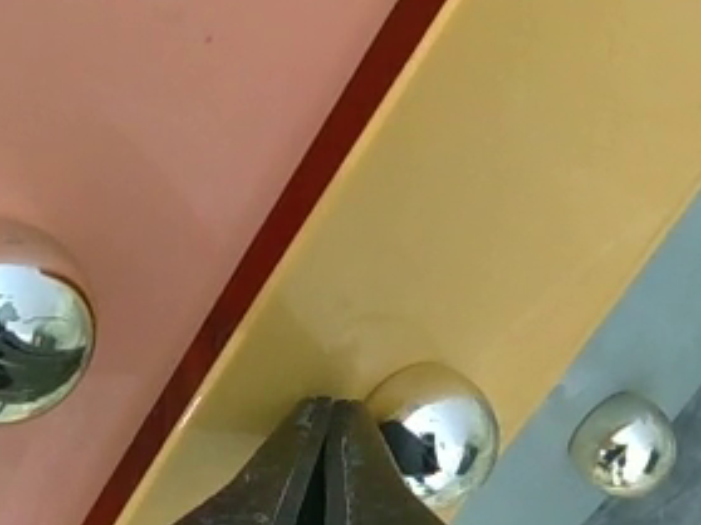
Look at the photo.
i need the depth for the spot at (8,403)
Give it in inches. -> Approximately 4.2in
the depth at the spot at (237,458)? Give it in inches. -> Approximately 5.8in
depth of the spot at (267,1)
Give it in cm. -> Approximately 11.3cm
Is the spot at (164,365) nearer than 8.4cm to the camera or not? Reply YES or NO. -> NO
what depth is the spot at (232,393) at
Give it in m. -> Approximately 0.141m
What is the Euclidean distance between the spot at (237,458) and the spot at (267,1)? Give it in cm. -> Approximately 6.9cm
